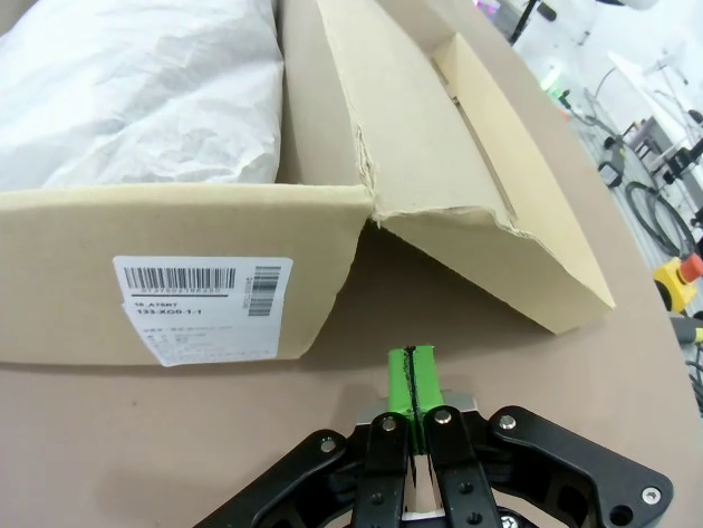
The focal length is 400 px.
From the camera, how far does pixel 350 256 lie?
0.366ft

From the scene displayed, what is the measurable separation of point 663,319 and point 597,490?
1.106 ft

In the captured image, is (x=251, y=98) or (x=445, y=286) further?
(x=445, y=286)

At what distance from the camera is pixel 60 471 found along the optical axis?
0.130m

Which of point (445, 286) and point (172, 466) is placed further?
point (445, 286)

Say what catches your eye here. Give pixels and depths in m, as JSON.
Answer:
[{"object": "white barcode label", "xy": [203, 307], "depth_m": 0.121}]

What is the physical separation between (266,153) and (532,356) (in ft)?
0.656

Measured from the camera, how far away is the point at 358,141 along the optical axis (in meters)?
0.112

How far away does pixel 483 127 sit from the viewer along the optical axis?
1.108 ft

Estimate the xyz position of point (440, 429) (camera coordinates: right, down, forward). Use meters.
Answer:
(0.023, 0.043, 0.099)

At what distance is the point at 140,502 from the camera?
0.450 ft

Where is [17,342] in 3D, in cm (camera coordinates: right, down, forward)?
(-13.9, 3.2, 12.5)

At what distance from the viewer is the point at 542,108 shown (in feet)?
1.443

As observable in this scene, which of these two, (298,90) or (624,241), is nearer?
(298,90)

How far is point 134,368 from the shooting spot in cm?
16.7

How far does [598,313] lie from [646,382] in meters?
0.114

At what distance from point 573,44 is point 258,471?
81.0 centimetres

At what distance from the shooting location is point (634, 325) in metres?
0.288
